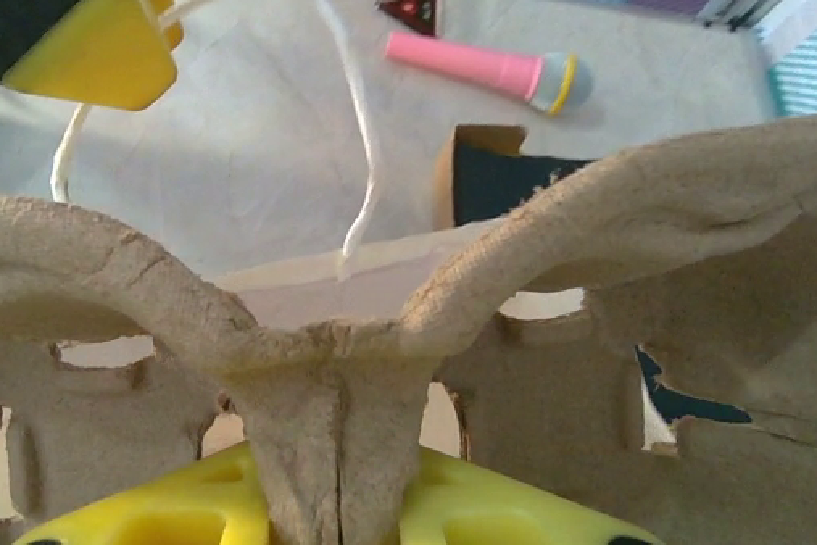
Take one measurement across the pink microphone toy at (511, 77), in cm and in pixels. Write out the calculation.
Real span ~ 15.5 cm
Opposite edges: (409, 65), (591, 88)
Span in the image = sqrt((591 - 409)**2 + (88 - 65)**2) = 183 px
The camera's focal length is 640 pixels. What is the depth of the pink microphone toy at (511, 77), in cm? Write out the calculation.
Distance = focal length * real span / span in the image = 640 * 15.5 / 183 = 54.2 cm
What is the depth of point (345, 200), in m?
0.496
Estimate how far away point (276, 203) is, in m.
0.486
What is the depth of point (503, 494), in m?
0.073
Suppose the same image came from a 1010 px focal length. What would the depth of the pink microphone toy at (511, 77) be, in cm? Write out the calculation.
Distance = focal length * real span / span in the image = 1010 * 15.5 / 183 = 85.5 cm
